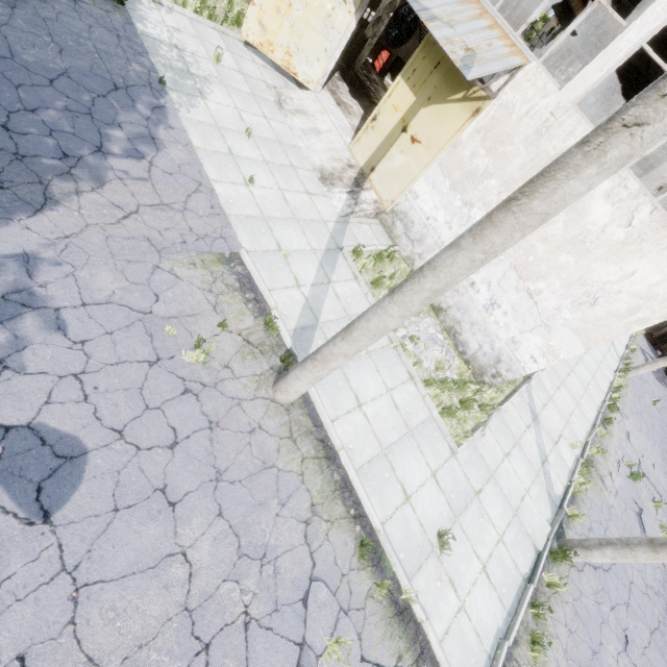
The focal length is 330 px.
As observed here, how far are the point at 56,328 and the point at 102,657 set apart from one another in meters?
3.84

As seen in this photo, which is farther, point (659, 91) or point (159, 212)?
point (159, 212)

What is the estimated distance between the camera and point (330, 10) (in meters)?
10.4

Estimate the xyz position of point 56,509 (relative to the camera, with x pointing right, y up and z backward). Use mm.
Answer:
(-3105, -1970, -3742)

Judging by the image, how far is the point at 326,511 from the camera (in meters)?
5.51

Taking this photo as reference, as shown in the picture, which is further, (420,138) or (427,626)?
(420,138)

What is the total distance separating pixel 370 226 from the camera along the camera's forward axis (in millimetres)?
10836

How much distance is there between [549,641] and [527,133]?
11.2 m

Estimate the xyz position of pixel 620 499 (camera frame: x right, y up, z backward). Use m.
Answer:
(10.21, -5.91, -11.86)

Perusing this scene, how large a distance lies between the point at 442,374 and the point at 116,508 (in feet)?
25.3

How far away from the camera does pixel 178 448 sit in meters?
4.71

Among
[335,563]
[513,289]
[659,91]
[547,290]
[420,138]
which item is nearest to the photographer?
[659,91]

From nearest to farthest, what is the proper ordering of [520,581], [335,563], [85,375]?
[85,375]
[335,563]
[520,581]

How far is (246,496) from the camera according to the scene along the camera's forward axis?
4922 millimetres

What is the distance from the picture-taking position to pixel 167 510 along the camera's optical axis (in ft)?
14.1

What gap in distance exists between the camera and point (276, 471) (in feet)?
17.5

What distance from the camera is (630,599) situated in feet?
30.5

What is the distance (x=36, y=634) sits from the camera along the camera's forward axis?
3262 mm

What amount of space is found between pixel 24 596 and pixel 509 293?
1028 centimetres

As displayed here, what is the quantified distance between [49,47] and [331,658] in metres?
12.0

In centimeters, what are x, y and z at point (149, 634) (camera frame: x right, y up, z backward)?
(-204, -333, -370)

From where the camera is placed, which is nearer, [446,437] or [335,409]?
[335,409]

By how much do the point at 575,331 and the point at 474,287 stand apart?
2.67 metres
